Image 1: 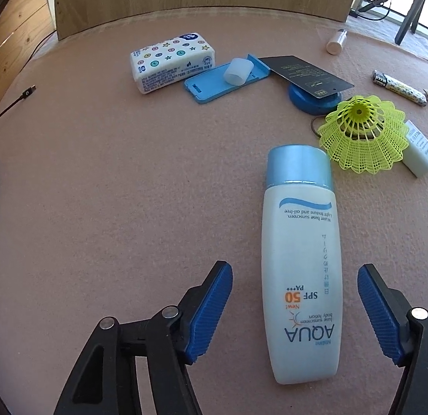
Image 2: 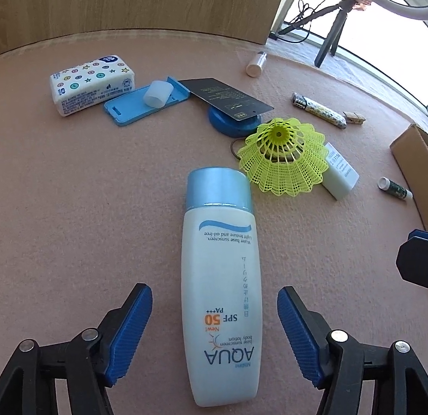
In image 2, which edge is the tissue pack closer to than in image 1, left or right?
left
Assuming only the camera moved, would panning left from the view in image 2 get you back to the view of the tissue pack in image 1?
yes
